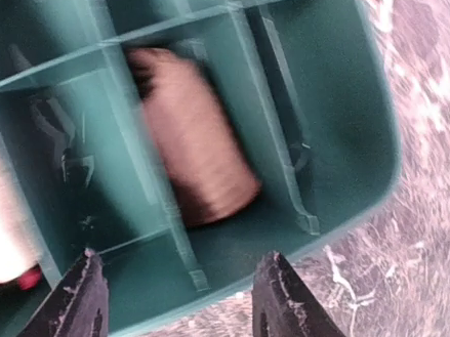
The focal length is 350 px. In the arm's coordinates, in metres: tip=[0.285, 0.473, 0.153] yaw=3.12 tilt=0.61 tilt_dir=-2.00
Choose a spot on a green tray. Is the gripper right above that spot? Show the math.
Green tray: at (2, 10)
Going straight down, the gripper lands at: (122, 187)
Offset right in the picture: about -0.076 m
Offset up in the picture: about 0.109 m
Picture right, in the arm's axes = (cos(yaw), sin(yaw)) = (cos(3.12), sin(3.12)) = (-1.000, 0.022)
Picture up, in the arm's axes = (-sin(yaw), cos(yaw)) = (-0.022, -1.000)
Move = offset right * picture right + offset up * picture up = -0.076 * (-1.000, 0.022) + 0.109 * (-0.022, -1.000) = (0.074, -0.111) m
Target = tip + move = (0.285, 0.473) + (0.074, -0.111) = (0.359, 0.362) m
Distance to move = sqrt(0.074^2 + (-0.111)^2) = 0.133 m
Lined up (within 0.02 m)? 0.133 >= 0.02, so no
